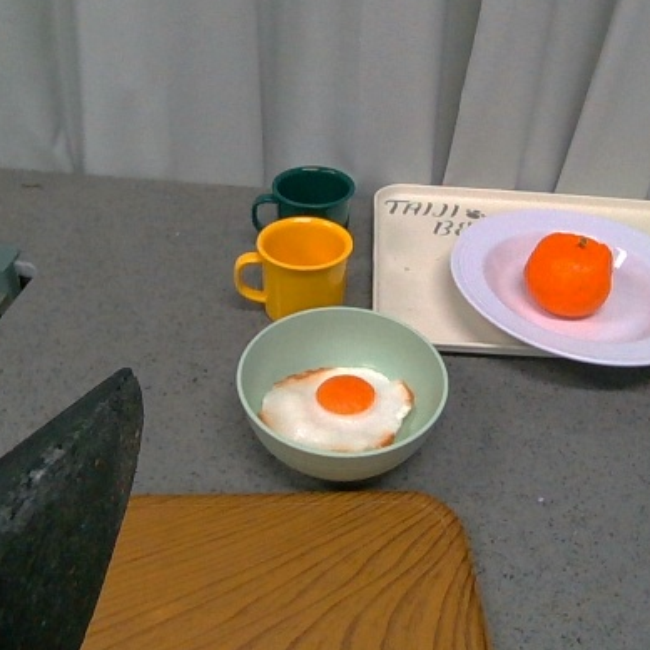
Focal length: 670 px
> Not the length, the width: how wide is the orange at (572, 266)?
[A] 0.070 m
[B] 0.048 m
A
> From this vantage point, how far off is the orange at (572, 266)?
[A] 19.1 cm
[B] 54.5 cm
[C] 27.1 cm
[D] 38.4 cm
B
